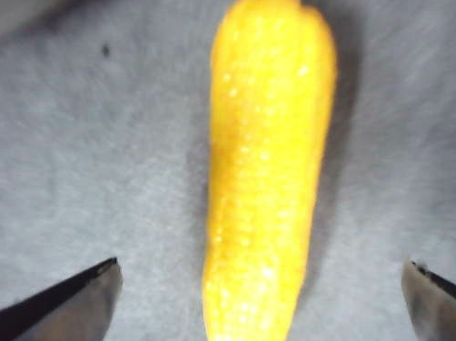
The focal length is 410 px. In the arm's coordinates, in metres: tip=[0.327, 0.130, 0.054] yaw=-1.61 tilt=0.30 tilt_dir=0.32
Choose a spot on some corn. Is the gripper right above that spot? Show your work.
Corn: pixel (264, 179)
Spot straight below the gripper: (271, 263)
Gap right in the picture ≈ -0.003 m
Gap up in the picture ≈ 0.029 m
Picture right, in the arm's axes = (cos(yaw), sin(yaw)) = (cos(-1.61), sin(-1.61)) = (-0.039, -0.999)
Picture up, in the arm's axes = (-sin(yaw), cos(yaw)) = (0.999, -0.039)
Move = gap right × picture right + gap up × picture up = -0.003 × (-0.039, -0.999) + 0.029 × (0.999, -0.039) = (0.029, 0.002) m
Target = tip + move = (0.327, 0.130) + (0.029, 0.002) = (0.356, 0.132) m
Distance to move = √(0.029² + 0.002²) = 0.029 m
Lined up (within 0.02 m)? 0.029 ≥ 0.02, so no
